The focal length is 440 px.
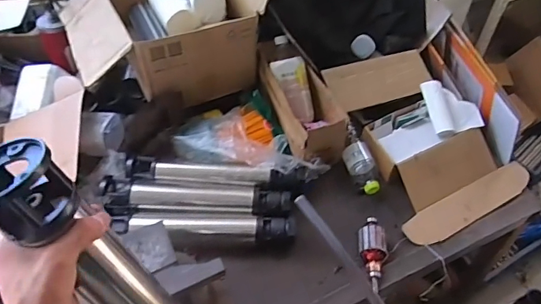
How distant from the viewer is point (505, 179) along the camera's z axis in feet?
3.143

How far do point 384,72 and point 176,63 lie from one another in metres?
0.486

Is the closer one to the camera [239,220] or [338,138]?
[239,220]

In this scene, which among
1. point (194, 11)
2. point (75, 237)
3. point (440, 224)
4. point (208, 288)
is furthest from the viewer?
point (194, 11)

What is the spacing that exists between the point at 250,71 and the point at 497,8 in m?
1.457

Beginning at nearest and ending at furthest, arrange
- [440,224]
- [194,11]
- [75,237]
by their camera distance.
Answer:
[75,237] < [440,224] < [194,11]

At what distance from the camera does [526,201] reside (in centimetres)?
96.3

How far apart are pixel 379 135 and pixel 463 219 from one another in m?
0.276

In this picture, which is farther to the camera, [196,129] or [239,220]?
[196,129]

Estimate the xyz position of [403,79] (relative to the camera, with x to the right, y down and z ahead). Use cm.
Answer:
(32.7, -17.7, 103.1)

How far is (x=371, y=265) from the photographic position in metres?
0.838

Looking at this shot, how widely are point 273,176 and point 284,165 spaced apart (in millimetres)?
30

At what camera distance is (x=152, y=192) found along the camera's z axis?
89.1cm

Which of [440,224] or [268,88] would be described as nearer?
[440,224]

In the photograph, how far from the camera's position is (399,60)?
3.539 feet

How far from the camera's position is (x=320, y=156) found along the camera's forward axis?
96.4cm

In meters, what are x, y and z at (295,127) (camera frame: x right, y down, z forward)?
(0.055, -0.052, 0.913)

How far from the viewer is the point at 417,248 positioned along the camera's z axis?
34.84 inches

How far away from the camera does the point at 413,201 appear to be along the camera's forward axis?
3.074ft

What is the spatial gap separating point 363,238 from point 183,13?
0.631 metres

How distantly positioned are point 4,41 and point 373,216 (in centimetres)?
102.8

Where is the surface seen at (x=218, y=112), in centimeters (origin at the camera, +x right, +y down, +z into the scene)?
(-11.6, -9.5, 103.3)

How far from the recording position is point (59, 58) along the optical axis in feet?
3.842
